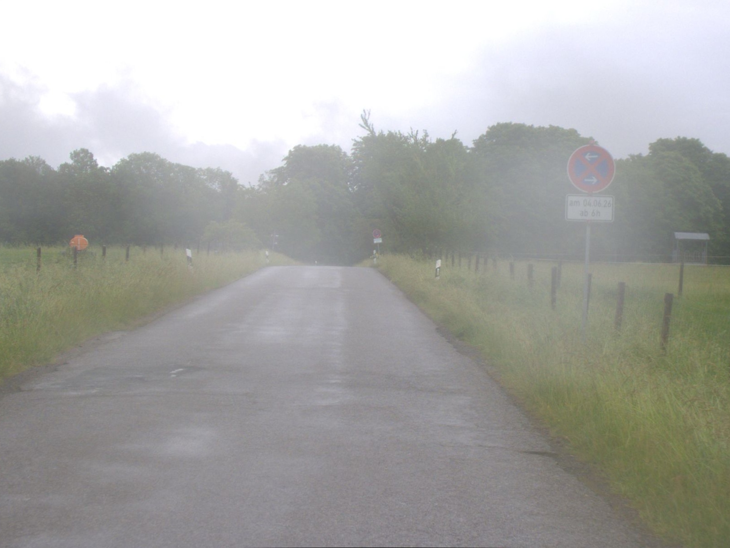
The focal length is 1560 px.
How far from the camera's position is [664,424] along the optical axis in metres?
9.85

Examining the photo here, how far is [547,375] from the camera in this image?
642 inches

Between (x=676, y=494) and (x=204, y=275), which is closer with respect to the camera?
(x=676, y=494)

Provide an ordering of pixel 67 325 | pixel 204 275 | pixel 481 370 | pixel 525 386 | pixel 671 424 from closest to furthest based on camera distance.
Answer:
pixel 671 424 < pixel 525 386 < pixel 481 370 < pixel 67 325 < pixel 204 275

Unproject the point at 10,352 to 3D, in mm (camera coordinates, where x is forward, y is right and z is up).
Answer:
(17107, -3879, -848)

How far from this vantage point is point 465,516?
8904mm

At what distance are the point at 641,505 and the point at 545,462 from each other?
161 cm

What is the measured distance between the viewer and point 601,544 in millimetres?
8358

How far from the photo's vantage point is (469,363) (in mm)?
19292

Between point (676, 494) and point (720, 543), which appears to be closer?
point (720, 543)

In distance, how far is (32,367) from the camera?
17330 mm

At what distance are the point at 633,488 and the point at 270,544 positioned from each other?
3474mm

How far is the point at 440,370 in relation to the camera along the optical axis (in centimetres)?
1828

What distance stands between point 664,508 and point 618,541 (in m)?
1.20

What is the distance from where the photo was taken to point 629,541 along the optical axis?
8.59m

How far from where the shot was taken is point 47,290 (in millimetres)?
26119

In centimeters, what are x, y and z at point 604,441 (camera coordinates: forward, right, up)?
(1238, 190, -132)

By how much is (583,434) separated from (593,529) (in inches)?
182

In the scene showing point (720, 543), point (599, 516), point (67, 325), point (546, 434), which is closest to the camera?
point (720, 543)

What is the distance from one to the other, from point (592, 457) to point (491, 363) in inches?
305

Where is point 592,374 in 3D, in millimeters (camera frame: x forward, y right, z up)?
(12752, 1858, -813)

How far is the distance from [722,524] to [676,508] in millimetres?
913

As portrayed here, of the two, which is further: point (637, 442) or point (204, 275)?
point (204, 275)
